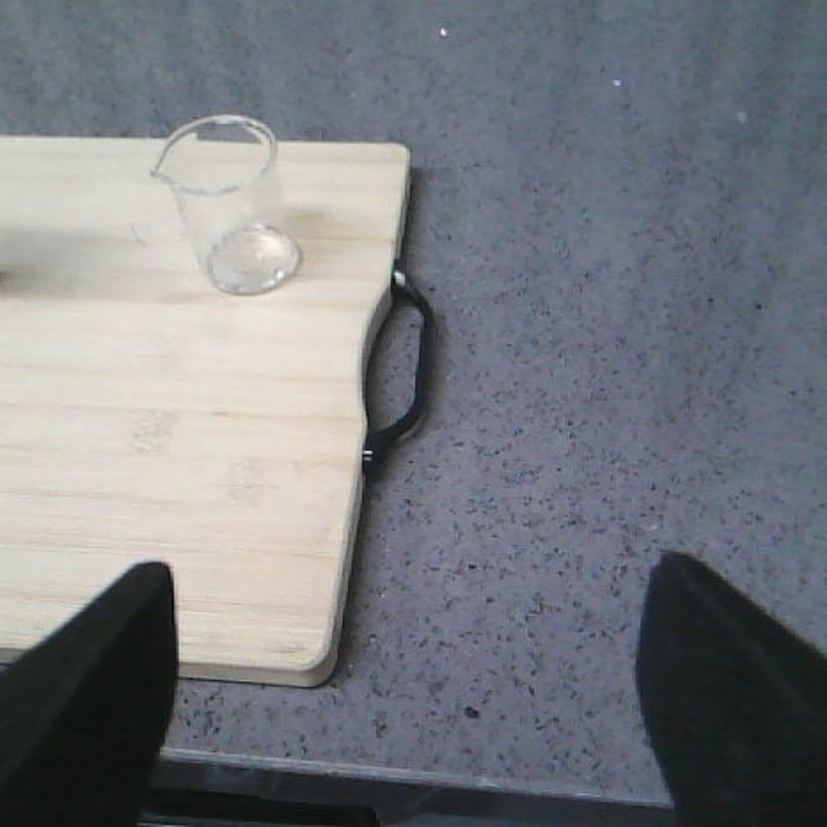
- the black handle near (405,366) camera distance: 38.3 cm
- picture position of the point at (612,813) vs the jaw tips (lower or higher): lower
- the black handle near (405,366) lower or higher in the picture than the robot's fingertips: higher
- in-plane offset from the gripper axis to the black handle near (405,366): left 0.4 cm; down 5.7 cm
